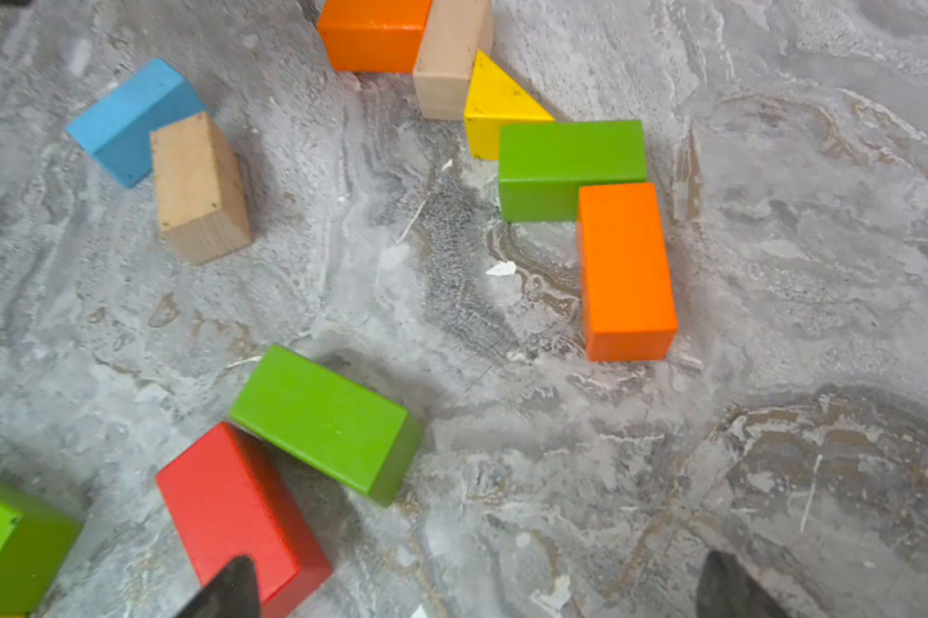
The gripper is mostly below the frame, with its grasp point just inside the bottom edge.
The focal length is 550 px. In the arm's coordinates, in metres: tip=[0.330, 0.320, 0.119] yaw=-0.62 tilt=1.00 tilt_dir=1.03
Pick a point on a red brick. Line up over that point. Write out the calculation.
Red brick: at (237, 521)
Where the gripper would land: (520, 604)
Offset right in the picture ≈ -0.089 m
Offset up in the picture ≈ 0.020 m
Picture right, in the arm's axes = (cos(yaw), sin(yaw)) = (cos(-0.62), sin(-0.62)) = (0.814, -0.581)
Picture up, in the arm's axes = (-sin(yaw), cos(yaw)) = (0.581, 0.814)
Move = offset right × picture right + offset up × picture up = -0.089 × (0.814, -0.581) + 0.020 × (0.581, 0.814) = (-0.061, 0.068) m
Target = tip + move = (0.330, 0.320) + (-0.061, 0.068) = (0.269, 0.388) m
Distance to move = √((-0.061)² + 0.068²) = 0.091 m
Lined up before moving (within 0.02 m)? 0.091 ≥ 0.02, so no
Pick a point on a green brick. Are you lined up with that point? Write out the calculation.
Green brick: at (323, 425)
Where the gripper would land: (520, 604)
Offset right in the picture ≈ -0.064 m
Offset up in the picture ≈ 0.049 m
Picture right, in the arm's axes = (cos(yaw), sin(yaw)) = (cos(-0.62), sin(-0.62)) = (0.814, -0.581)
Picture up, in the arm's axes = (-sin(yaw), cos(yaw)) = (0.581, 0.814)
Move = offset right × picture right + offset up × picture up = -0.064 × (0.814, -0.581) + 0.049 × (0.581, 0.814) = (-0.024, 0.077) m
Target = tip + move = (0.330, 0.320) + (-0.024, 0.077) = (0.306, 0.397) m
Distance to move = √((-0.024)² + 0.077²) = 0.081 m
Lined up (within 0.02 m)? 0.081 ≥ 0.02, so no
